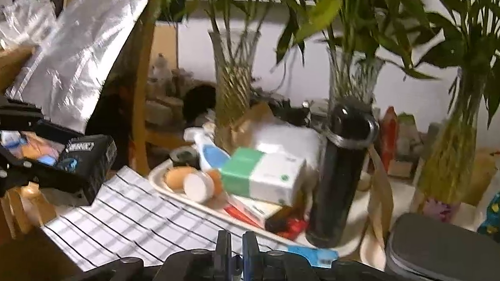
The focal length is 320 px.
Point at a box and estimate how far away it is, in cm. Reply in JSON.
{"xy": [255, 175], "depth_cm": 53.2}
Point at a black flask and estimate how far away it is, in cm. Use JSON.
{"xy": [351, 131], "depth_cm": 40.1}
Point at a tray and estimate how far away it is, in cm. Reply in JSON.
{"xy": [351, 238], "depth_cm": 50.5}
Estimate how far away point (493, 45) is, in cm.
35.1
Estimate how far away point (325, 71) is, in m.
1.083
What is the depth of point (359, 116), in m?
0.392
